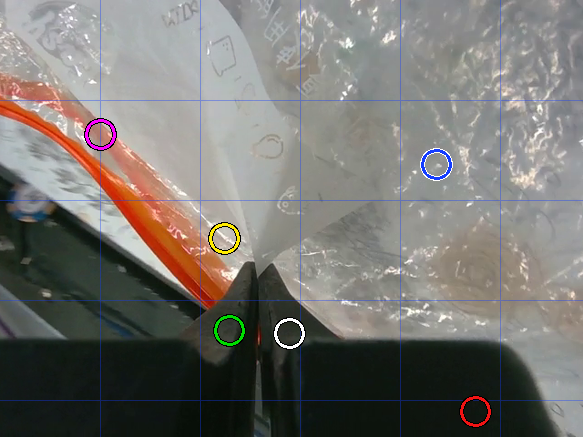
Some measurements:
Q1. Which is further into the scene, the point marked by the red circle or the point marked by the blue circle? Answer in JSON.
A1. {"value": "point marked by the blue circle"}

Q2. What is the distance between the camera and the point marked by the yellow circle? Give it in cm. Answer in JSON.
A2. {"value_cm": 21.9}

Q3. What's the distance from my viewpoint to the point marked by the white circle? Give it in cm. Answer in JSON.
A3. {"value_cm": 8.1}

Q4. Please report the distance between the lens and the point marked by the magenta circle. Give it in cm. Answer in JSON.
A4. {"value_cm": 22.9}

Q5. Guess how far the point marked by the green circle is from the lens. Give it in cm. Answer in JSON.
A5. {"value_cm": 8.2}

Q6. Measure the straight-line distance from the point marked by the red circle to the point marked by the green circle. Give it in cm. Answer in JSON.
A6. {"value_cm": 5.8}

